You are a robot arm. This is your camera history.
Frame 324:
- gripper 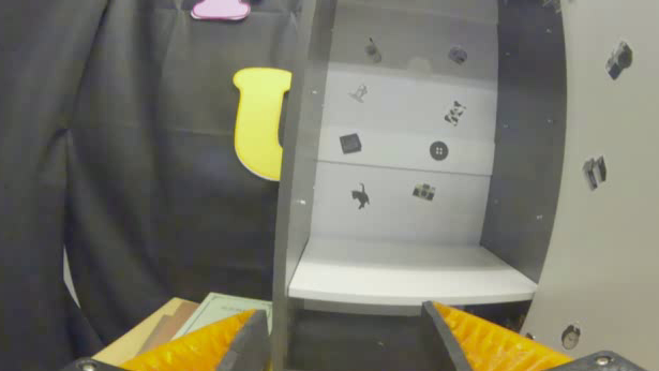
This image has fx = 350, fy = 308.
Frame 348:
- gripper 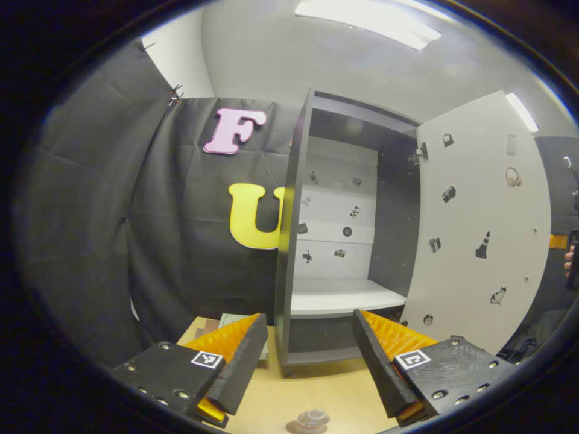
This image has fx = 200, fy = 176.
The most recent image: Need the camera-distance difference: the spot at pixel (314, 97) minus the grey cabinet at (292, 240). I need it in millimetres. 83
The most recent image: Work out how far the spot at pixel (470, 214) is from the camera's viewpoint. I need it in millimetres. 286
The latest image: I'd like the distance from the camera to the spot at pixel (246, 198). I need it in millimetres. 858
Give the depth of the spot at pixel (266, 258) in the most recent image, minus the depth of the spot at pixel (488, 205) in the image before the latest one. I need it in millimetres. 179
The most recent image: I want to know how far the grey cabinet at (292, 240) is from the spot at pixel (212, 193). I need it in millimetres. 620
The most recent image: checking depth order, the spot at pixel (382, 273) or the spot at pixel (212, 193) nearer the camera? spot at pixel (382, 273)
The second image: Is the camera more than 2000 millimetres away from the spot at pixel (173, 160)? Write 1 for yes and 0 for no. 0
